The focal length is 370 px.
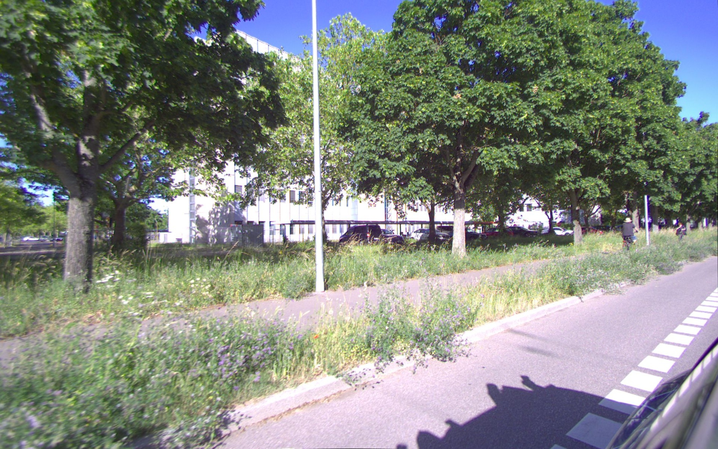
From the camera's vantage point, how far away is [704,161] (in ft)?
85.4

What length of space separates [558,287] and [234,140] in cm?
747

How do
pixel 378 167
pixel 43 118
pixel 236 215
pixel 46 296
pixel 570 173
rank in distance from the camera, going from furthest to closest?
pixel 236 215, pixel 570 173, pixel 378 167, pixel 43 118, pixel 46 296

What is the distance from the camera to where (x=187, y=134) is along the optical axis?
8660mm

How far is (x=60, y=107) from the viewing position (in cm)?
691

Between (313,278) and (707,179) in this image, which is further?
(707,179)

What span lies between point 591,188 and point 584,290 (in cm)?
1398

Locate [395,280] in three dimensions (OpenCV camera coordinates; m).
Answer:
(1.06, 1.48, 9.45)

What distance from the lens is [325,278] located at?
8774mm

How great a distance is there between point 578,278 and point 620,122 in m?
13.6

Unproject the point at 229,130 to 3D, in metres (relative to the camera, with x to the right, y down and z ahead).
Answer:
(-2.46, -1.71, 7.33)

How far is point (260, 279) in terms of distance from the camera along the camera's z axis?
7.92 metres

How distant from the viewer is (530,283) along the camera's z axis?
7021mm

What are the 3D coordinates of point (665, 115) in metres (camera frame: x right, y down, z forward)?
(15.63, -5.06, 18.62)

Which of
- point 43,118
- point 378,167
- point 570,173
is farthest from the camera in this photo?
point 570,173

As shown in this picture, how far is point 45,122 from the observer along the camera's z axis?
20.1 feet

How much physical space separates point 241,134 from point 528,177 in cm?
1428

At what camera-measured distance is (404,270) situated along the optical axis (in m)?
10.0

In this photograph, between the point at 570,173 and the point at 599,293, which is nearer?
the point at 599,293

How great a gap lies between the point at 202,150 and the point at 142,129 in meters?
1.69

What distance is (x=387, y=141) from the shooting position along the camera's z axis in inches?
442

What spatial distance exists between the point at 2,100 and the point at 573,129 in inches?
641

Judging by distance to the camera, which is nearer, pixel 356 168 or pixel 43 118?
pixel 43 118
